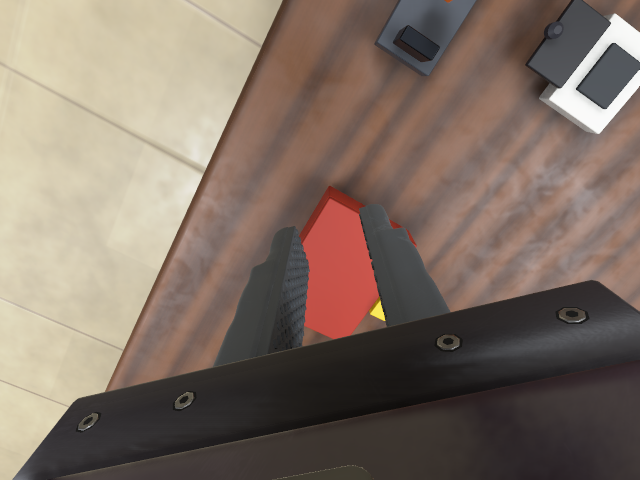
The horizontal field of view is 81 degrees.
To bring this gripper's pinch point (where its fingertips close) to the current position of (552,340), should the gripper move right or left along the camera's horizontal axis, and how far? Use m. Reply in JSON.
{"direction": "right", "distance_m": 0.030}

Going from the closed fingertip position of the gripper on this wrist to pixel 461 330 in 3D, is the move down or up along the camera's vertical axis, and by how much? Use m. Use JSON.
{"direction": "down", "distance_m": 0.017}

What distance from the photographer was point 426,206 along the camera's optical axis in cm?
51.4

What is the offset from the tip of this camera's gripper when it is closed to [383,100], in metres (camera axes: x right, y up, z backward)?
(0.071, 0.171, -0.276)

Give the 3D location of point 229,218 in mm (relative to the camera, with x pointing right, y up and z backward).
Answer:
(-127, 30, -526)

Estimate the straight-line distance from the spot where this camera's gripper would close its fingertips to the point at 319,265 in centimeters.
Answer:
30.3

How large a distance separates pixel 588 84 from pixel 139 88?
1223 mm

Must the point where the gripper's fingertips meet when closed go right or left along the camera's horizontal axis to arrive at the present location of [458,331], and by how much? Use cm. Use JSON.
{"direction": "right", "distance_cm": 1.8}

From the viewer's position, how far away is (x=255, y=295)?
12.6cm

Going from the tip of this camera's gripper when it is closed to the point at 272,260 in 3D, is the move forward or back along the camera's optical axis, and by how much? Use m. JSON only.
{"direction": "back", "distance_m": 0.037}

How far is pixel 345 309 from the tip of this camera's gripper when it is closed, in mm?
345

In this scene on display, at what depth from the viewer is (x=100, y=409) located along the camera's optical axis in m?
0.08

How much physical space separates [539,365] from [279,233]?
13.3 centimetres

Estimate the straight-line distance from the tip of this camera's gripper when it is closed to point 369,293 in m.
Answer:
0.33

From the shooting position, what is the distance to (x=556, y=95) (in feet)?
1.42

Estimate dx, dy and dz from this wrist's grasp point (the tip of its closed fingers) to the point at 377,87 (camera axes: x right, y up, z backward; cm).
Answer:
(6.3, 18.4, -27.0)

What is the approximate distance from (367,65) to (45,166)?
1.34 metres

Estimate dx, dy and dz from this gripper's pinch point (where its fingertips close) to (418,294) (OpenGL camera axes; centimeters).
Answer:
(2.0, -1.5, 8.6)

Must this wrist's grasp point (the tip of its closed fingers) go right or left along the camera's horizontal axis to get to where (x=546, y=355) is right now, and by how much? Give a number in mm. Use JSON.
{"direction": "right", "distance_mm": 28}

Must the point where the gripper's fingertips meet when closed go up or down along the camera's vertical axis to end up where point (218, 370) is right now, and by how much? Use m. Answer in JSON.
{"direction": "down", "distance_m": 0.028}
